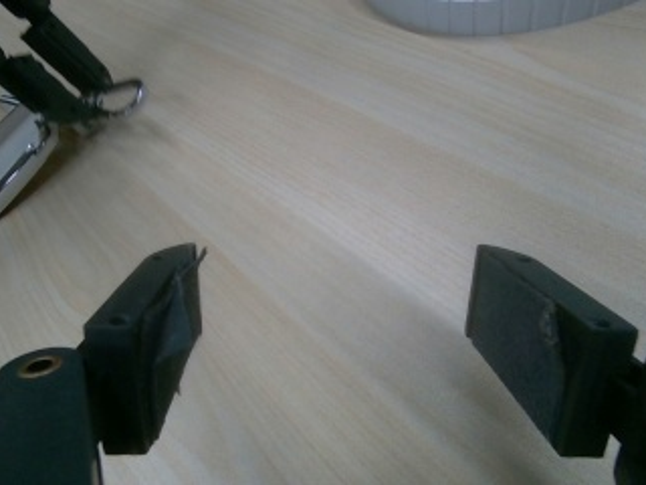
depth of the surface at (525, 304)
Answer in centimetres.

Approximately 8.3 centimetres

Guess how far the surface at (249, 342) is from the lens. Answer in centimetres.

Approximately 15.3 centimetres

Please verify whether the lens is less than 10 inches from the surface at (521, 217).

Yep

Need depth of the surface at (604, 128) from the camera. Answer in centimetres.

Approximately 15.2 centimetres

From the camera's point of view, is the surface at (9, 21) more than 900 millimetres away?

Nope

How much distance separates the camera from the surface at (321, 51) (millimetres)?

Approximately 212 millimetres

